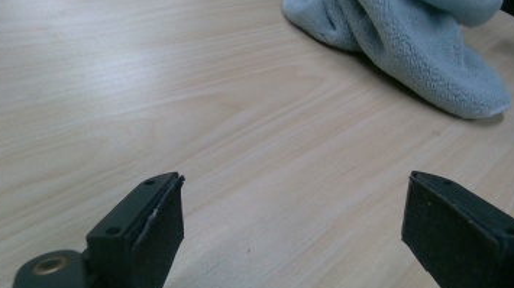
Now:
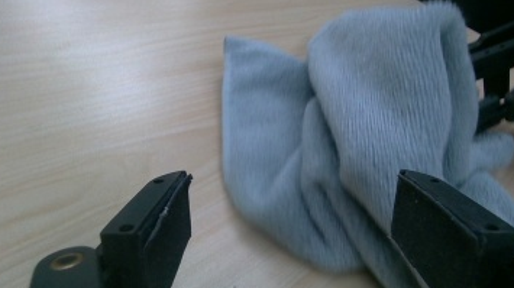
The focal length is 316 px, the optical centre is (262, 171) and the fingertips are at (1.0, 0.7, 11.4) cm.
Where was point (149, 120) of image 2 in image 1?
[154, 87]
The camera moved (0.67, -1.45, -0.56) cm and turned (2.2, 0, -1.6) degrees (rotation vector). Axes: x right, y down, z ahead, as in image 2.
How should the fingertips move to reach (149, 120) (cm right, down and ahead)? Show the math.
In image 1: (154, 87)
Lens distortion: small
Without the rotation = (154, 87) rotated by (-2.2, 0, 1.6) degrees = (157, 97)
Shift in y = 97 - 120 = -23 px
Pixels from centre = 97 - 171 = -74 px
Depth = (focal length * move down - pixels from centre * move ahead) / shift = (316 * (-1.45) - (-74) * (-0.56)) / (-23) = (-458.2 - 41.44) / (-23) = -499.64 / (-23) = 21.7 cm
Right of the camera = (x - centre x) * depth / focal length = (149 - 262) * 21.7 / 316 = -7.8 cm
Down from the camera = (y - centre y) * depth / focal length = (120 - 171) * 21.7 / 316 = -3.5 cm
From the fingertips = (right, down, depth) - fingertips = (-7.8, -3.5, 21.7) - (1.0, 0.7, 11.4) = (-8.8, -4.2, 10.3) cm
Between the fingers? no
